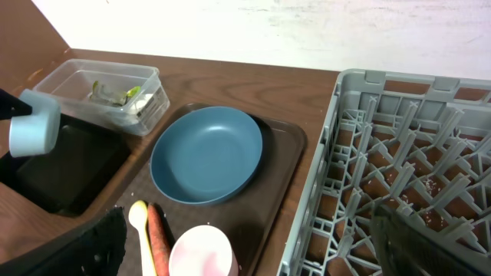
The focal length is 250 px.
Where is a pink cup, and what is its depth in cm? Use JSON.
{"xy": [202, 254], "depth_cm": 29.1}
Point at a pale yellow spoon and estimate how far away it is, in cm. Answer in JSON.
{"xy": [139, 215], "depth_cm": 42.5}
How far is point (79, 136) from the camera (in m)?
0.599
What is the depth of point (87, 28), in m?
0.806
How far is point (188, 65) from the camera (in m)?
0.701
